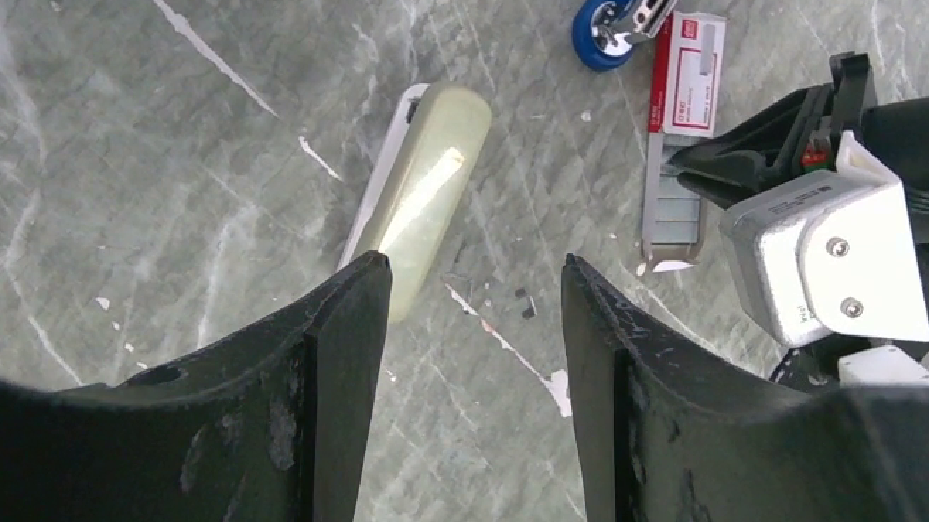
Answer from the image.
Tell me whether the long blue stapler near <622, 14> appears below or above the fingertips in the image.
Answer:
above
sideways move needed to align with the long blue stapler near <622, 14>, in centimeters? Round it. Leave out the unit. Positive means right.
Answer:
7
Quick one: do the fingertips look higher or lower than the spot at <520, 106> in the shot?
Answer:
lower
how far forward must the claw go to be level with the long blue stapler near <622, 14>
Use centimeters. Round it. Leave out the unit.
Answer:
19
